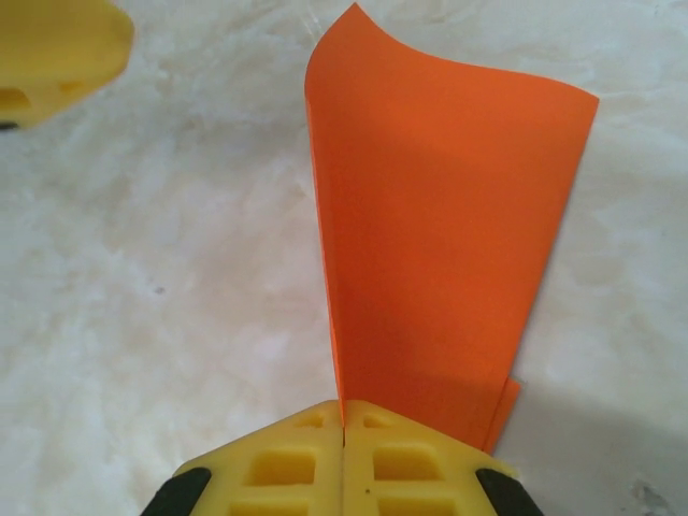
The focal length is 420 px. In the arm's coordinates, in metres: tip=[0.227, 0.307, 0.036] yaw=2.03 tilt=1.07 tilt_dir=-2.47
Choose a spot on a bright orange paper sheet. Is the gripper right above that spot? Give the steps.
Bright orange paper sheet: pixel (445, 160)
Spot straight below the gripper: (384, 444)
Offset right in the image ≈ 0.030 m
Offset up in the image ≈ 0.091 m
Image right, in the arm's axes = (cos(yaw), sin(yaw)) = (cos(2.03), sin(2.03)) = (-0.443, 0.896)
Image up, in the arm's axes = (-sin(yaw), cos(yaw)) = (-0.896, -0.443)
Move = offset right * image right + offset up * image up = 0.030 * (-0.443, 0.896) + 0.091 * (-0.896, -0.443) = (-0.095, -0.013) m
New position = tip + move = (0.227, 0.307) + (-0.095, -0.013) = (0.132, 0.294) m
Distance to move = sqrt((-0.095)^2 + (-0.013)^2) = 0.096 m
Lined up (within 0.02 m)? 0.096 >= 0.02, so no
